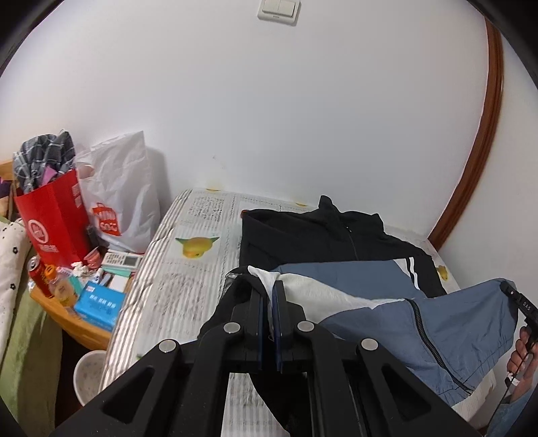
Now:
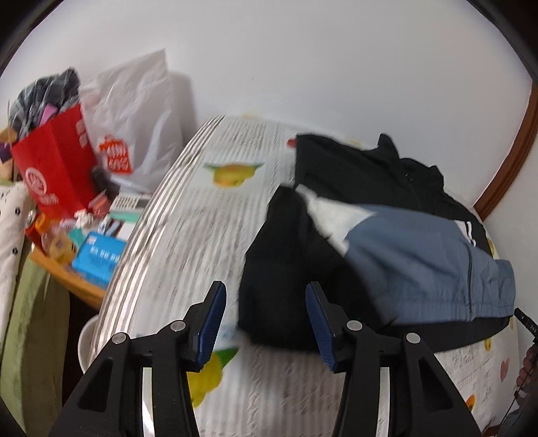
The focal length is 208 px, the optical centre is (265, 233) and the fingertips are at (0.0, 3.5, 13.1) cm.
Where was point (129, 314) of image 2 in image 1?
[130, 344]
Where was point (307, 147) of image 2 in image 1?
[250, 223]
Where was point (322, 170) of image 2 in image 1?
[262, 239]
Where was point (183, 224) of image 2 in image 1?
[163, 284]
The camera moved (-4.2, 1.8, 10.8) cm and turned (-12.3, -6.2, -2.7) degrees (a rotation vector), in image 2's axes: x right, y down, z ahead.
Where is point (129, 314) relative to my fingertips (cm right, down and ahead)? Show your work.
Same point in image 1: (130, 344)
Lens distortion: too large to triangulate
Estimated depth ≈ 14.1 cm
Right of the camera ≈ -11.7 cm
Down from the camera ≈ 7.0 cm
From the fingertips = (right, down, depth) − fingertips = (-11.7, 7.0, 14.1) − (0.0, 3.5, 13.1) = (-11.7, 3.5, 1.0) cm
Between the fingers? no
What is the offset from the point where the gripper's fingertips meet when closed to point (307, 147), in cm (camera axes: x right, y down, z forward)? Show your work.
Same point in image 1: (250, 223)
Lens distortion: too large to triangulate
Estimated depth ≈ 28.9 cm
Right of the camera ≈ 6.3 cm
Down from the camera ≈ -13.0 cm
From the fingertips = (right, down, depth) − fingertips = (6.3, -13.0, 28.9) − (0.0, 3.5, 13.1) = (6.3, -16.5, 15.8) cm
Between the fingers? no
